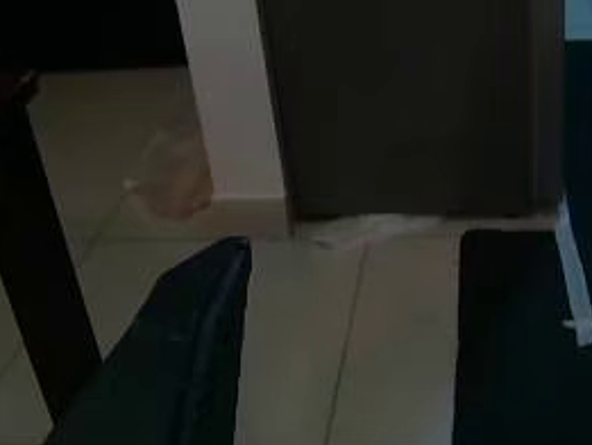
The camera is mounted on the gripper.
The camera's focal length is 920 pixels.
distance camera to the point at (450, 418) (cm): 119.6
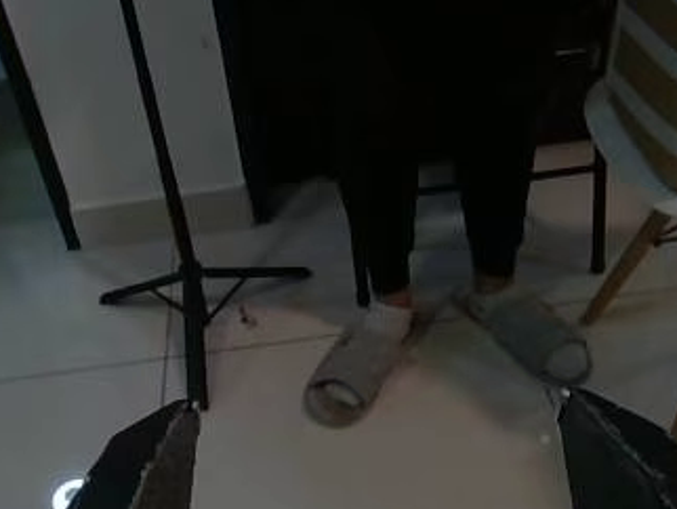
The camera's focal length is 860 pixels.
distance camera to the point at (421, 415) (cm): 120.7
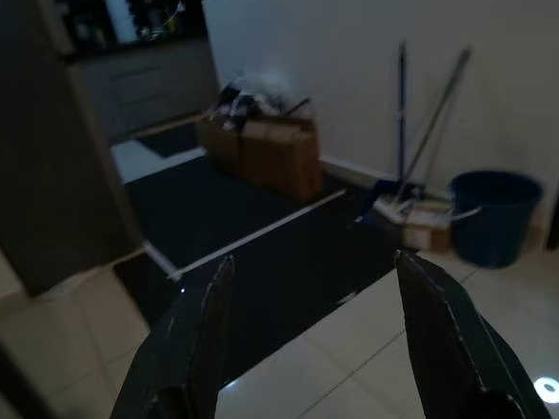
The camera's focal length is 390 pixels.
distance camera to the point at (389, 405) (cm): 94.6
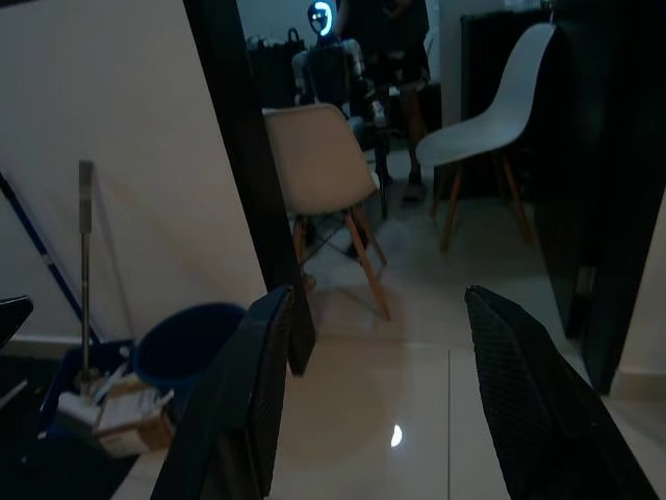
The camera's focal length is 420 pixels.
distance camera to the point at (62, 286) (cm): 115.2
